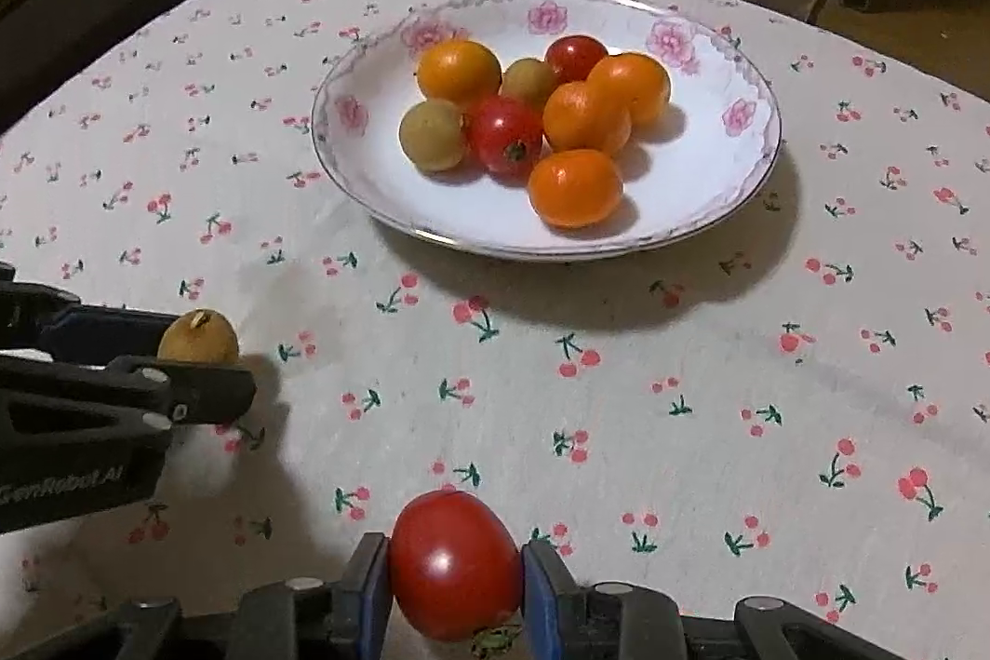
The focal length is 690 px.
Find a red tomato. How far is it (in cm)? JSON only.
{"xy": [453, 558], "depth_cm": 13.5}
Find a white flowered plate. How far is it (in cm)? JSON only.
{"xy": [690, 168], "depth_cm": 25.8}
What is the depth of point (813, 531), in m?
0.188
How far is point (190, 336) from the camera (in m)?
0.210
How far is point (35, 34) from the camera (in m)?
0.374
